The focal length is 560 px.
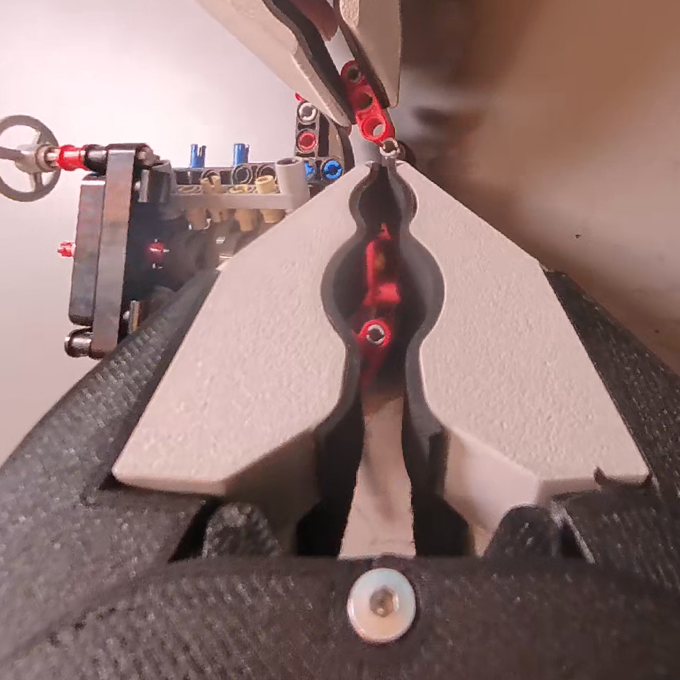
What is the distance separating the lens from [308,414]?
0.08m

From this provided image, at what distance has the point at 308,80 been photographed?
0.427 ft

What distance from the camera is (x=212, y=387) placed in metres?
0.08

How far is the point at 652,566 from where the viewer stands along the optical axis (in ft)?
0.20

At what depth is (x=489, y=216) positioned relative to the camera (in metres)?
0.16

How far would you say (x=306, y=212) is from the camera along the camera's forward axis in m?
0.11

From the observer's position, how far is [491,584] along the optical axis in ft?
0.19

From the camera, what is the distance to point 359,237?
0.337ft
